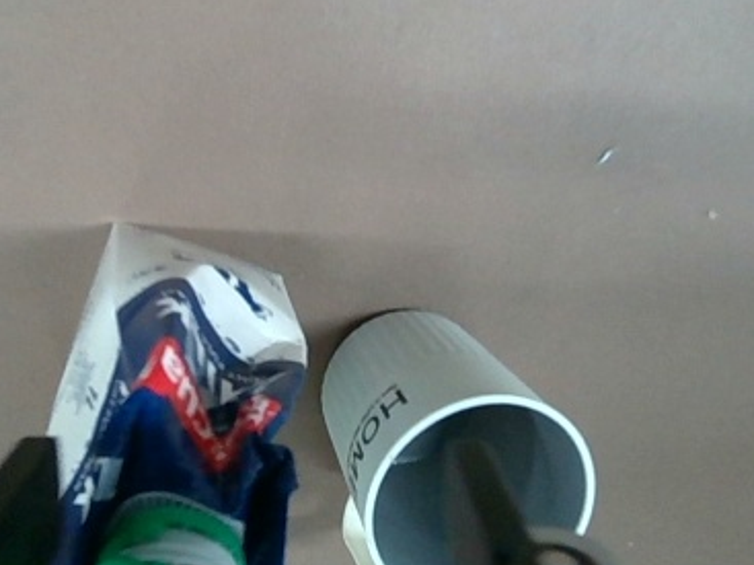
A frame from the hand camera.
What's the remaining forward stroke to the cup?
0.128m
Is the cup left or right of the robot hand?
Right
